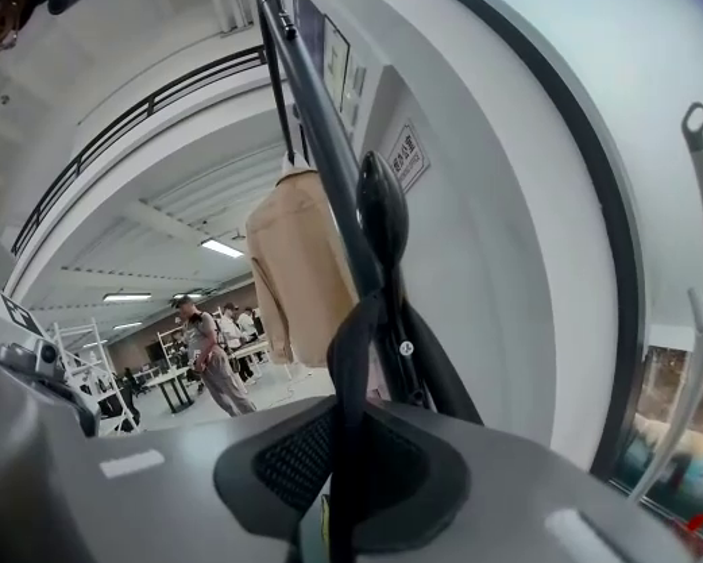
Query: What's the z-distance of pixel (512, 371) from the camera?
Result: roughly 26.8 centimetres
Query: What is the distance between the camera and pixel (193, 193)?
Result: roughly 206.1 centimetres
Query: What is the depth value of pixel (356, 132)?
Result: roughly 52.8 centimetres
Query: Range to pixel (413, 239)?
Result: roughly 54.0 centimetres
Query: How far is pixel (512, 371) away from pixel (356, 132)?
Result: roughly 68.4 centimetres
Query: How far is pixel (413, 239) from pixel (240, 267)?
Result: roughly 483.7 centimetres
